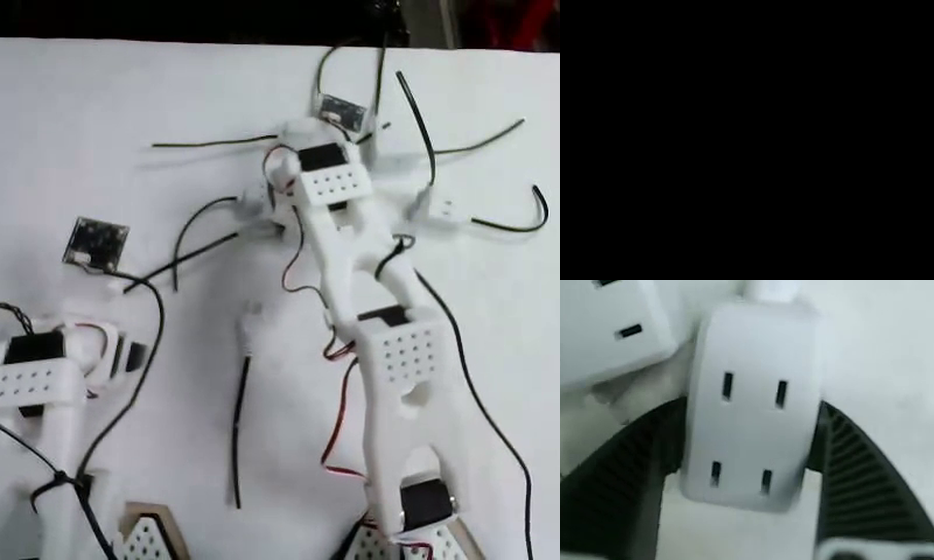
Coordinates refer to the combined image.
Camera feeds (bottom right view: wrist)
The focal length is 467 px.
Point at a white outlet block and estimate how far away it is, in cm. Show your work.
Pixel: (754, 371)
Edge pixels: (690, 381), (821, 398)
Size in pixels = sqrt((821 - 690)**2 + (398 - 381)**2) = 132 px
Physical size ~ 3.2 cm
Distance = focal length * physical size / size in pixels = 467 * 3.2 / 132 = 11.3 cm
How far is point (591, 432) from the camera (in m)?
0.143
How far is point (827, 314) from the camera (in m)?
0.120
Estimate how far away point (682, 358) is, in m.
0.131
